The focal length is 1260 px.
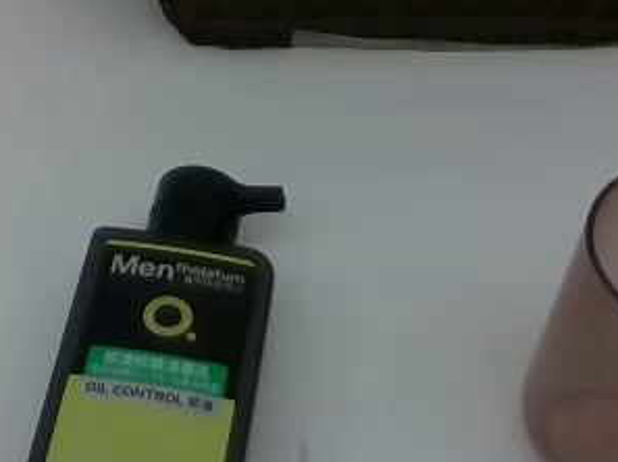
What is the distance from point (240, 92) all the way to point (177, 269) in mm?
129

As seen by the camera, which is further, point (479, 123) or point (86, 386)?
point (479, 123)

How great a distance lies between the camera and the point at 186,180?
0.447m

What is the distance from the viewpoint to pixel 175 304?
40.1 centimetres

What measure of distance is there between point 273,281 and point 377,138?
0.374 feet

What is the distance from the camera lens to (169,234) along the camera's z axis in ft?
1.427

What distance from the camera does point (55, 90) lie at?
508 millimetres

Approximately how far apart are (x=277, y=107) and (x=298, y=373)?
129 mm

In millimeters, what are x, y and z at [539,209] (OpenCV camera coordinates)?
(88, -8, 494)

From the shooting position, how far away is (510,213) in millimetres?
492

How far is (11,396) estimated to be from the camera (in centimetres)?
41.4

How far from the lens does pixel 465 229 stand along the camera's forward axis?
19.05 inches

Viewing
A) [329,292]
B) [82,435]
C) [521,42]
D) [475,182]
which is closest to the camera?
[82,435]

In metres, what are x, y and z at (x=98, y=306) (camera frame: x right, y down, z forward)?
(-0.067, 0.024, 0.398)

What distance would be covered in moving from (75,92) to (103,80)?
13 mm

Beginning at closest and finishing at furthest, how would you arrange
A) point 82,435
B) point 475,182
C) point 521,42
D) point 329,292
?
point 82,435 → point 329,292 → point 475,182 → point 521,42

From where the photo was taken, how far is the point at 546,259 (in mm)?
479

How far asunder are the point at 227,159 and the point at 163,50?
0.065 metres

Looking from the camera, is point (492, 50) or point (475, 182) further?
point (492, 50)

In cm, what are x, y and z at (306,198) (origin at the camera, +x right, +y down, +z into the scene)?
(-0.1, -1.2, 48.6)

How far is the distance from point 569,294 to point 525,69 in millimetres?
191

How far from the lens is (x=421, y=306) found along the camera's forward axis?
0.458 meters

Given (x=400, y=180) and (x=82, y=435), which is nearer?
(x=82, y=435)
